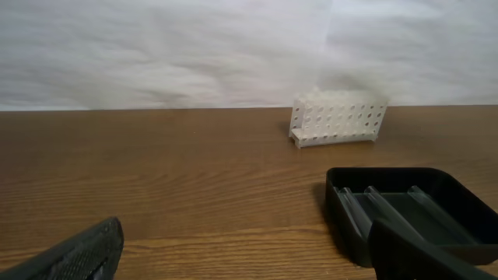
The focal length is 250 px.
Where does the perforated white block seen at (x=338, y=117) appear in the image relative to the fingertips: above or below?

above

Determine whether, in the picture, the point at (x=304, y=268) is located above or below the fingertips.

below

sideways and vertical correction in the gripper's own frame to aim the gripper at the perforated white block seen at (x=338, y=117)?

right 16.7 cm and down 9.6 cm

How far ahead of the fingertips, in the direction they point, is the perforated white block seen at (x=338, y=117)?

37.9 cm

